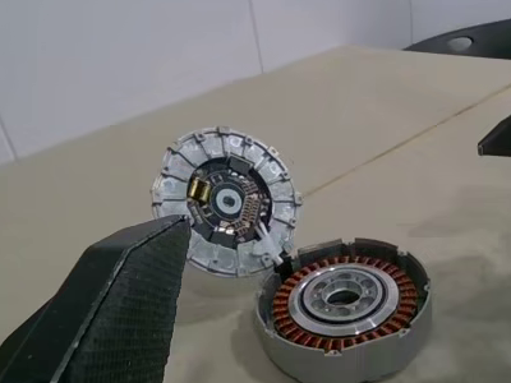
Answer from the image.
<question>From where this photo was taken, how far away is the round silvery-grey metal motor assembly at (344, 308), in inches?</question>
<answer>Close to 8.7in.</answer>
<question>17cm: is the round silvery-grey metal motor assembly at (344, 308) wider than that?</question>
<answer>no</answer>
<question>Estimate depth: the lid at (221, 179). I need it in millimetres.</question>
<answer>I'd estimate 232mm.</answer>
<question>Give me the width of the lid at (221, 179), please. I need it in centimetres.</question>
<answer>About 6.9cm across.</answer>
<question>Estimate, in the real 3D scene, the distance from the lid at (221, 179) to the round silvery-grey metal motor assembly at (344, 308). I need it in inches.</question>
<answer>Just about 3.2in.</answer>
